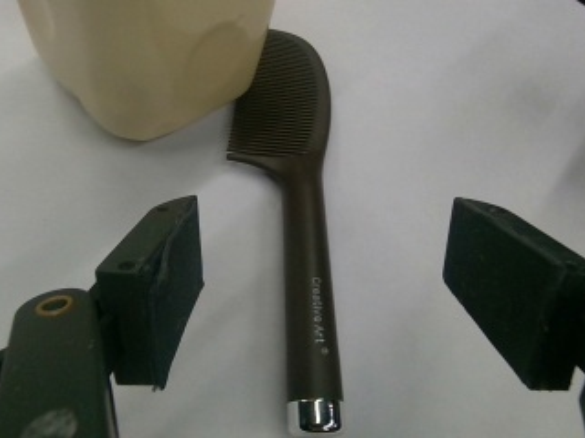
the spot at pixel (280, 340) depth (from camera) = 6.1 inches
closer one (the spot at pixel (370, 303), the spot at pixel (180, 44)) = the spot at pixel (180, 44)
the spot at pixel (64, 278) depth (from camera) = 5.7 inches
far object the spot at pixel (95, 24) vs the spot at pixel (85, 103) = the spot at pixel (85, 103)
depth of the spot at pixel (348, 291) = 6.8 inches
